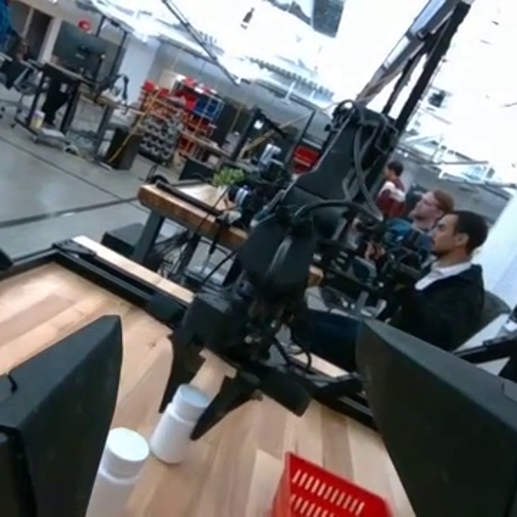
Wrist camera view: which way, up or down, to aim the gripper at the red basket located at (313, 494)?
down
What side-to-side motion aligns the claw with the white cap located at (125, 453)?
7.0 centimeters to the left
I need to line up with the red basket located at (313, 494). How far sideways?
9.7 centimeters to the right
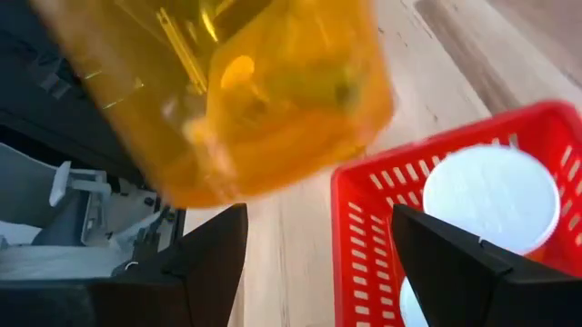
What side-to-side motion aligns the claw with the basket located at (378, 182)?
3.9 centimeters to the right
I need to line up with the white cap located at (489, 193). How far sideways?
6.4 centimeters to the right
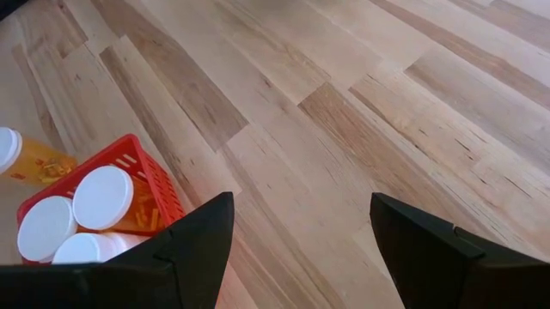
What side-to-side motion aligns the claw with the basket located at (125, 154)?
14.0 centimeters to the left
I need to line up with the white cap located at (48, 224). How far sideways?
17.6 centimeters to the left
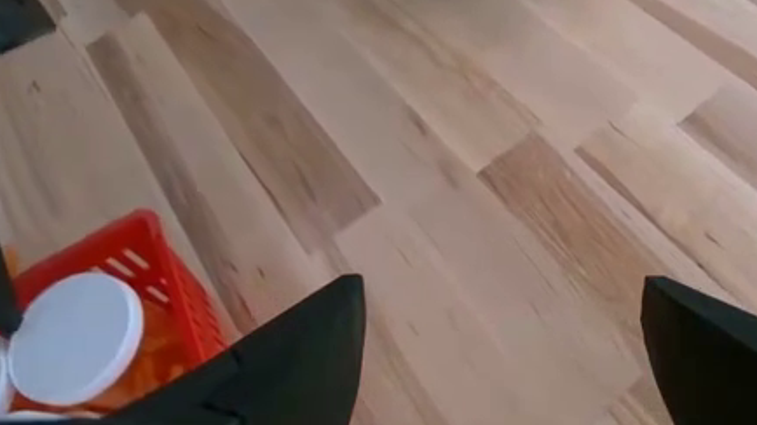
What side-to-side motion aligns the claw with the white cap located at (77, 337)?
14.1 centimeters to the left
I need to line up with the basket located at (128, 251). How far sideways?
14.6 centimeters to the left
